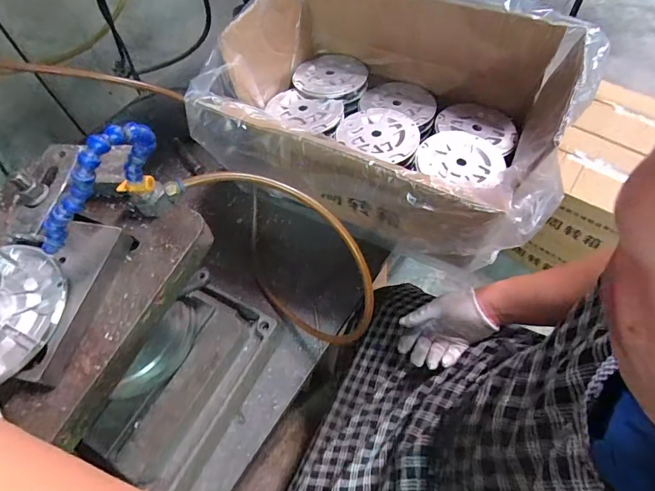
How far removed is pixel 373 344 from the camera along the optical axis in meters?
0.71

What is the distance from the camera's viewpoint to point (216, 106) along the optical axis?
0.57 metres

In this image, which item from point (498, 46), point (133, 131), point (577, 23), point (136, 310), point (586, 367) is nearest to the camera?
point (586, 367)

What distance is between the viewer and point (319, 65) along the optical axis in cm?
75.7

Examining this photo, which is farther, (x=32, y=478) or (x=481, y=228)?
(x=481, y=228)

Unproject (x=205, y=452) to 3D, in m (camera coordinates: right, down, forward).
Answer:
(-0.167, 0.284, 0.587)

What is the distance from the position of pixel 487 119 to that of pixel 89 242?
622 mm

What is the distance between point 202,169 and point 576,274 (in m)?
0.74

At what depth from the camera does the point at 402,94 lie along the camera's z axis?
2.401ft

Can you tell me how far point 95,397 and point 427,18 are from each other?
667mm

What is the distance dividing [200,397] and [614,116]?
4.206 ft

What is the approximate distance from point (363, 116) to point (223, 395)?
19.78 inches

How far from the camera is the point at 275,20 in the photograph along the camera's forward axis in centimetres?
66.7

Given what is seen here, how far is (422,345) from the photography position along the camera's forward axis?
61.6 cm

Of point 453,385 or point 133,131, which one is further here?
point 453,385

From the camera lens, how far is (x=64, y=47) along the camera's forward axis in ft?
3.36

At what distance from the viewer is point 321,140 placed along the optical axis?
0.61 metres

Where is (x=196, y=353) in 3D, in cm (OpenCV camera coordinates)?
(-19.3, 15.8, 62.1)

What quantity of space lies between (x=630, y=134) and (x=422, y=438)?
1086 millimetres

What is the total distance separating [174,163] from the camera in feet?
3.12

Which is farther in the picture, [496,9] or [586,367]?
[496,9]

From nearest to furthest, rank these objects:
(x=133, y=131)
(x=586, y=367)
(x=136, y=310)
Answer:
(x=586, y=367)
(x=133, y=131)
(x=136, y=310)

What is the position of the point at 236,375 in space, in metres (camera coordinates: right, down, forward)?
(-0.139, 0.198, 0.646)
